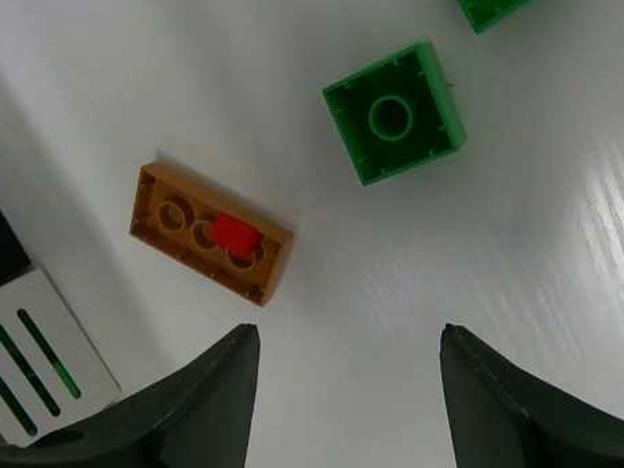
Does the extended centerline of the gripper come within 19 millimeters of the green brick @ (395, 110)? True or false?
false

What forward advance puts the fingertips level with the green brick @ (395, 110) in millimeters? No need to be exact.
Approximately 56 millimeters.

